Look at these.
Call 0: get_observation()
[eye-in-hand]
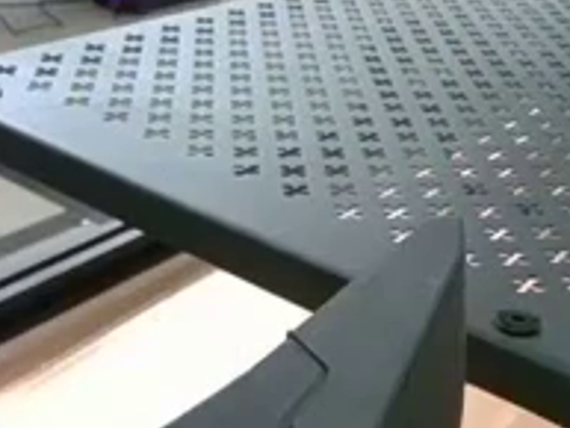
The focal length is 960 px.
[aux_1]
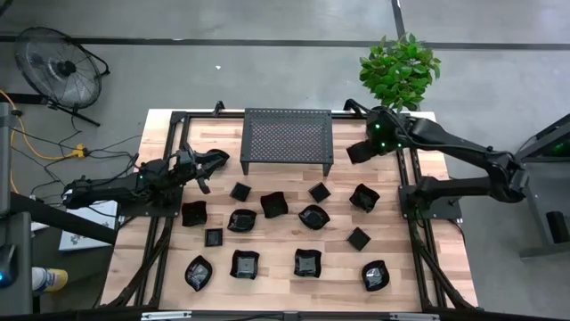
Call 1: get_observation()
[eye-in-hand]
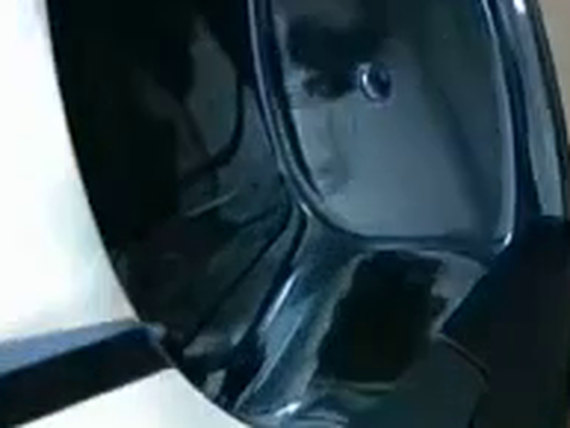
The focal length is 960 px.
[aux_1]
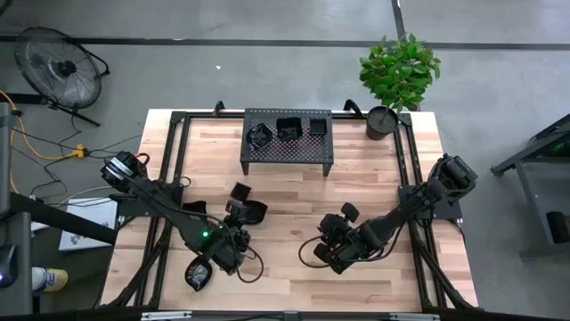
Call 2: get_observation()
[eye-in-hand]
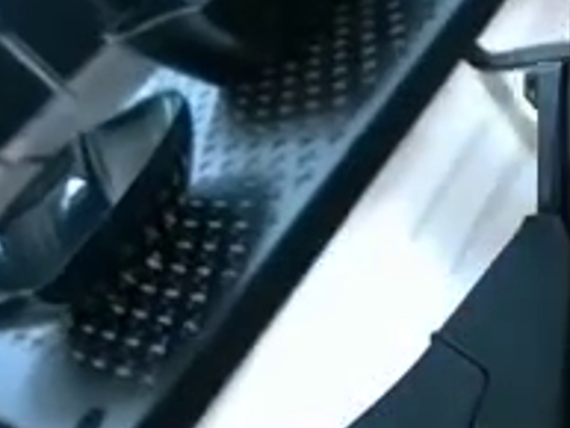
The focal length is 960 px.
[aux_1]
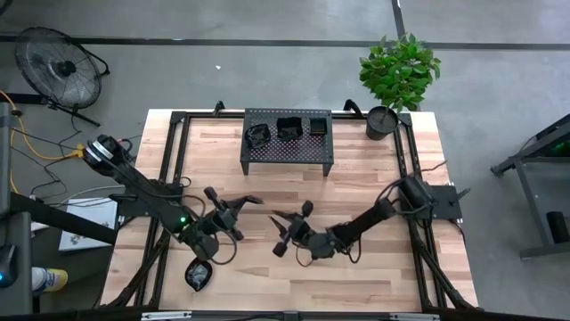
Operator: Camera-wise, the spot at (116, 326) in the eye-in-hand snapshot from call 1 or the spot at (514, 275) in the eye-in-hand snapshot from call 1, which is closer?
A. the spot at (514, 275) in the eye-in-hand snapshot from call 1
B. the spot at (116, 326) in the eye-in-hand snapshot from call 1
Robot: A. the spot at (514, 275) in the eye-in-hand snapshot from call 1
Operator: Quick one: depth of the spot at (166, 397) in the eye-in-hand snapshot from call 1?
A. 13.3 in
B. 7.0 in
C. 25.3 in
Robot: A. 13.3 in
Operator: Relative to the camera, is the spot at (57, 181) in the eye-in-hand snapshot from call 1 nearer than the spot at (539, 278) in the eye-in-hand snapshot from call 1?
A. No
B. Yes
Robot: A. No
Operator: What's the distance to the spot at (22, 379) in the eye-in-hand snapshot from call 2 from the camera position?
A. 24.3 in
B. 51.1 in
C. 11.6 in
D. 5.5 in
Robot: C. 11.6 in
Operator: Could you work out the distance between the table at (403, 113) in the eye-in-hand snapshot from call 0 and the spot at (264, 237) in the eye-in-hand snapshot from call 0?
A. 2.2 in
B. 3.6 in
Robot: B. 3.6 in
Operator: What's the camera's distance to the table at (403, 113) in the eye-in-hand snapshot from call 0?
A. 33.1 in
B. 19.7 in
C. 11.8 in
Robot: C. 11.8 in
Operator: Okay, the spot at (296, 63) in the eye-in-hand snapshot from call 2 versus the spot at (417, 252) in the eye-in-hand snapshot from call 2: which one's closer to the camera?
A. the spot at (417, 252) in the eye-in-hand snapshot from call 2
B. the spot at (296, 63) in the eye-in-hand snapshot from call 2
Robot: B. the spot at (296, 63) in the eye-in-hand snapshot from call 2
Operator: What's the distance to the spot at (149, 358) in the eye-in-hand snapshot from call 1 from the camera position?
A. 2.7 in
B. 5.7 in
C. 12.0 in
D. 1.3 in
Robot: C. 12.0 in
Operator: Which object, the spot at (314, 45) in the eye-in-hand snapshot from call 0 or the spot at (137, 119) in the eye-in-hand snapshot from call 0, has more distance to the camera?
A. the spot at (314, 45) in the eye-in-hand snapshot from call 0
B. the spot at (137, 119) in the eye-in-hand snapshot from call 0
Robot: A. the spot at (314, 45) in the eye-in-hand snapshot from call 0
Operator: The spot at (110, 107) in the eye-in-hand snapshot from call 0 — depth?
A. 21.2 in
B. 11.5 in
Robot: B. 11.5 in
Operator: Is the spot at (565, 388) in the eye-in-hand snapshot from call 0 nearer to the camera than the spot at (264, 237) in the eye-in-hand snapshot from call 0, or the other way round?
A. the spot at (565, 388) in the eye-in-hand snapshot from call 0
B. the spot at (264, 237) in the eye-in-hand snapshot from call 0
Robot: A. the spot at (565, 388) in the eye-in-hand snapshot from call 0
